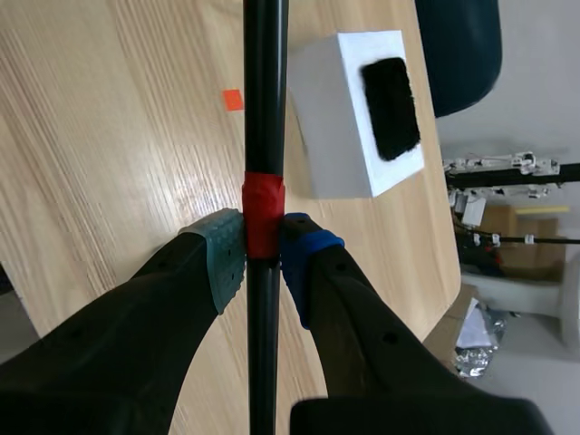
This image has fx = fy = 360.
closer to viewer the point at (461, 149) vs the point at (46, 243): the point at (46, 243)
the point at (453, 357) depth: 76 in
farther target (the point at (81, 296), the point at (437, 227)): the point at (437, 227)
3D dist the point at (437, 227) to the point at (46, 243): 22 in
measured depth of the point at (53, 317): 9 in
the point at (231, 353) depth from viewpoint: 13 in
